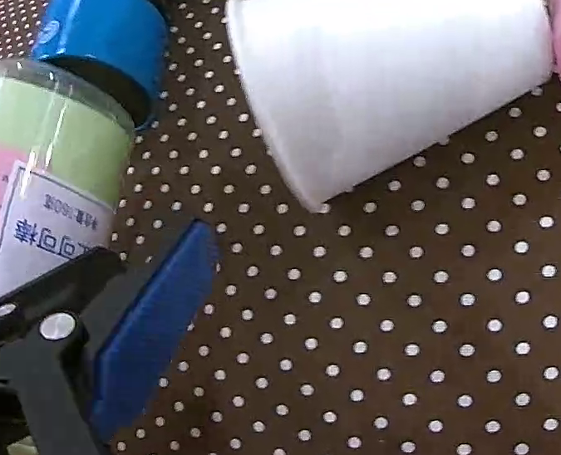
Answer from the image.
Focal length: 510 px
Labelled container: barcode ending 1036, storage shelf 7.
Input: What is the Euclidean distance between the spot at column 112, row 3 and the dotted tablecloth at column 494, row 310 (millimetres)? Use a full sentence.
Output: The segment joining the spot at column 112, row 3 and the dotted tablecloth at column 494, row 310 has a length of 191 mm.
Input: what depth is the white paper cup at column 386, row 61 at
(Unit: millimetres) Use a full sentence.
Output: The distance between the lens and the white paper cup at column 386, row 61 is 126 mm.
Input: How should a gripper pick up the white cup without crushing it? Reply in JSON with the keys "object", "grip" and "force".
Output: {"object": "white cup", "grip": "close the jaws on opposite sides of the cup wall", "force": "light"}
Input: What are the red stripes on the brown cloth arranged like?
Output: The cloth has white dots, not red stripes.
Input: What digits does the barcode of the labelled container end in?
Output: 1036
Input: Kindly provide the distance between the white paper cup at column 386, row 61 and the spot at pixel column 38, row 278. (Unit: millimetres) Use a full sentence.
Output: In the real scene, the white paper cup at column 386, row 61 and the spot at pixel column 38, row 278 are separated by 120 mm, point to point.
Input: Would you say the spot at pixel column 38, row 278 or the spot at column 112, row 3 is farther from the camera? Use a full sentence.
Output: Of the spot at pixel column 38, row 278 and the spot at column 112, row 3, the one with the larger depth is the spot at column 112, row 3.
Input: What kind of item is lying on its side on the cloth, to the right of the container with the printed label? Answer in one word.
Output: Cup
